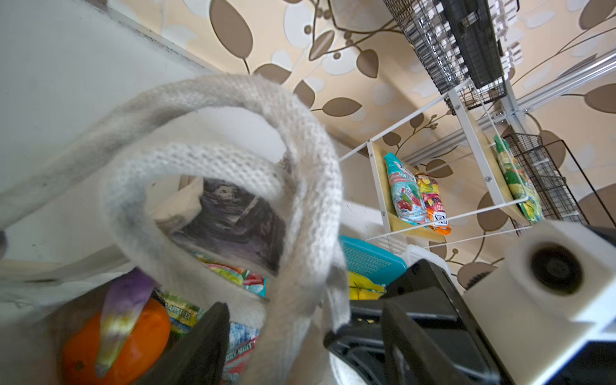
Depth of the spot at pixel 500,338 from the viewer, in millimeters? 125
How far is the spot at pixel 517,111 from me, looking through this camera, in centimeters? 65.5
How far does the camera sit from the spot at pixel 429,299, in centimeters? 13.3
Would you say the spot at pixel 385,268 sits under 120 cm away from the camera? yep
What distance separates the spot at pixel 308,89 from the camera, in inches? 22.6
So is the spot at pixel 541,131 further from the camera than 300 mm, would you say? yep
